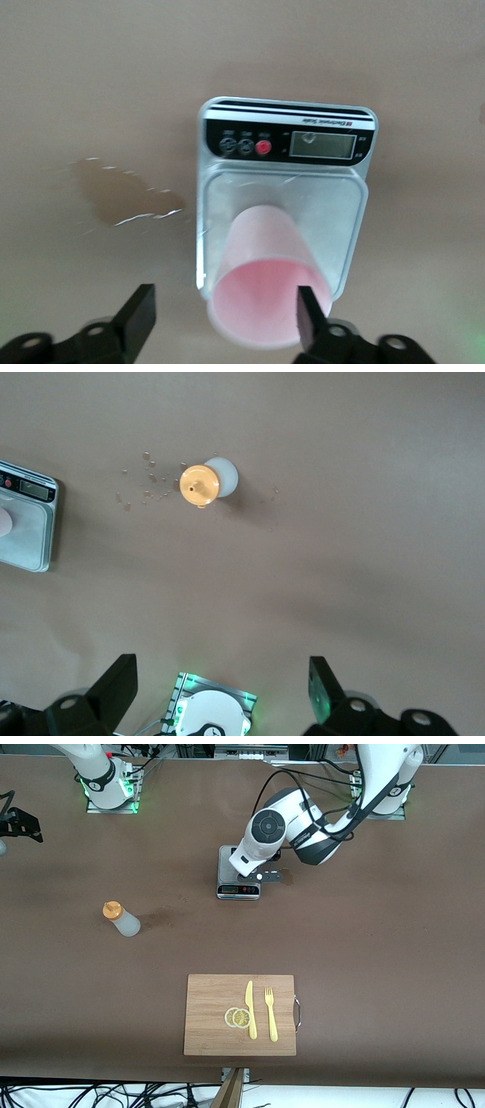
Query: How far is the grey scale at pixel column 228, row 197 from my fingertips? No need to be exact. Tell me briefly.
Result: I'd put it at 10 centimetres.
